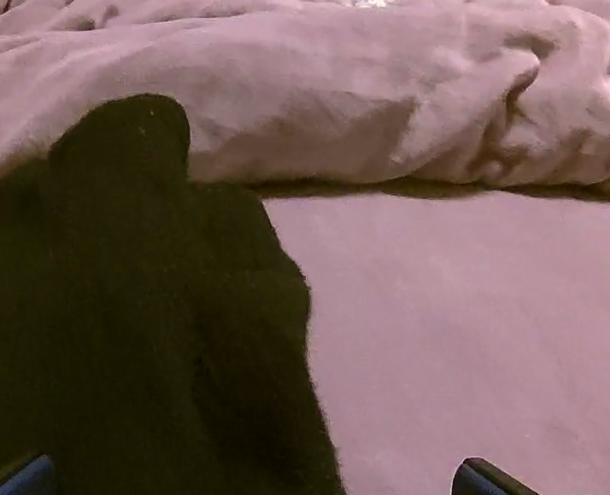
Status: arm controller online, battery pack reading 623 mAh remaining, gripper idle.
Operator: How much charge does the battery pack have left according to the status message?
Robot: 623 mAh
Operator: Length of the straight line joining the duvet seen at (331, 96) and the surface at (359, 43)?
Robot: 56 mm
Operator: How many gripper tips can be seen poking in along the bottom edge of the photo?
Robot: There are two gripper tips.
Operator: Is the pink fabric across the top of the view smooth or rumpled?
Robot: Rumpled and bunched up
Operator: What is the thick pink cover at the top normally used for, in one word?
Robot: Warmth
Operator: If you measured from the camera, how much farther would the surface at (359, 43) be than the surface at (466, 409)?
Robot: 203 mm
